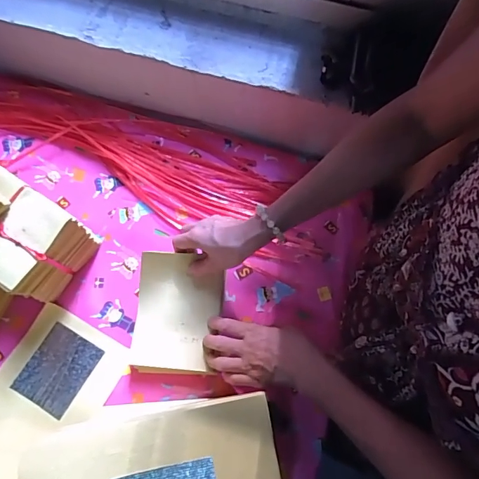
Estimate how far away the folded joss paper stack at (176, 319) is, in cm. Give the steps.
Endpoints: (176, 252), (176, 373)
True span ≈ 16.6 cm
Span in pixels = 373 - 252 = 121 px
Focal length ≈ 410 px
Depth = focal length × true span / span in pixels = 410 × 16.6 / 121 = 56.2 cm
